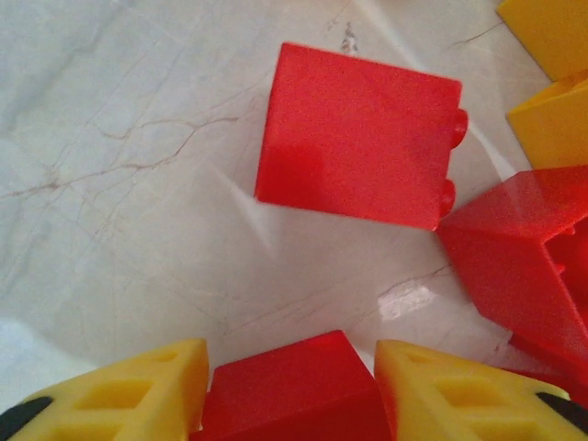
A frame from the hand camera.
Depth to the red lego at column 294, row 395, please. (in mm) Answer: 82 millimetres
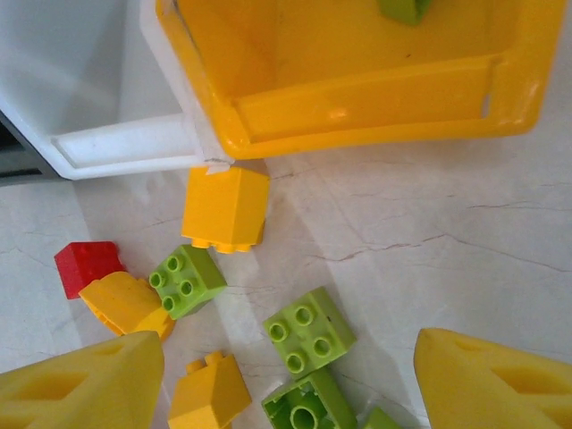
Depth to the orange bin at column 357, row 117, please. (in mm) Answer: 138 millimetres
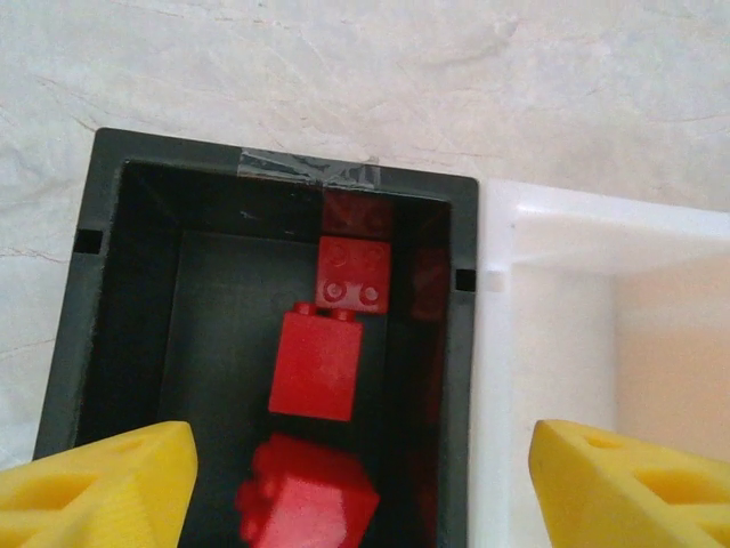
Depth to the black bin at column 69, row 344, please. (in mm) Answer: 121 millimetres
